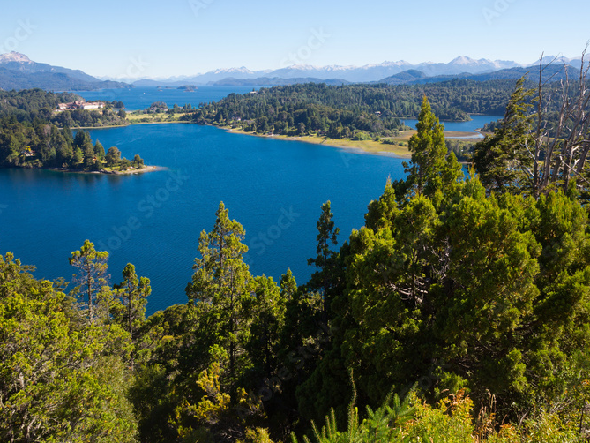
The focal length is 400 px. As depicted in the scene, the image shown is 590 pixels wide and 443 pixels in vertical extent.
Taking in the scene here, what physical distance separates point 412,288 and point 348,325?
271 cm

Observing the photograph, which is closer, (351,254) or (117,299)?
(351,254)

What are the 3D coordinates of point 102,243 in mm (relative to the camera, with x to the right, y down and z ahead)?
(-23310, 2635, 51371)

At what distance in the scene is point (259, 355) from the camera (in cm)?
1844

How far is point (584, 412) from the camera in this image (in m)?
6.46

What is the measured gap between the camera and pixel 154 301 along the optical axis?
3857 centimetres

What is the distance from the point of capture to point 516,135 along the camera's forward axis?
59.1ft

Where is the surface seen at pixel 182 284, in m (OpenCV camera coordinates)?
(-11.19, 6.41, 41.97)

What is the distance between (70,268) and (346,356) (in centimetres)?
4206

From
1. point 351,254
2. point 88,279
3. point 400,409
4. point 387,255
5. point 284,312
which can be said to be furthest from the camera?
point 88,279

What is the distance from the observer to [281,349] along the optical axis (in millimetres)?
16769

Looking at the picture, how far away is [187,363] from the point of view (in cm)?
2010

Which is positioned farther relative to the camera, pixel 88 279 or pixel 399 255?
pixel 88 279

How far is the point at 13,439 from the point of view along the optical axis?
11.1 meters

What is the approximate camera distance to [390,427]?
247 inches

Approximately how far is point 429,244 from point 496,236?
2200 millimetres

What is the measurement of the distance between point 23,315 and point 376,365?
9.73 m

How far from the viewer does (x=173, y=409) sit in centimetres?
1875

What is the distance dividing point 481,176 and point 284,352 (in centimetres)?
1238

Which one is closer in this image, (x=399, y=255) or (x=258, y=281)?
(x=399, y=255)

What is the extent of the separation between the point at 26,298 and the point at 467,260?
15.8 m

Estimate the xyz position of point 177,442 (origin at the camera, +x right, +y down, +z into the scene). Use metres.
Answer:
(-4.41, 8.46, 15.95)

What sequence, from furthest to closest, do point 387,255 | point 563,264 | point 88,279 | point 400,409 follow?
point 88,279 > point 387,255 > point 563,264 > point 400,409
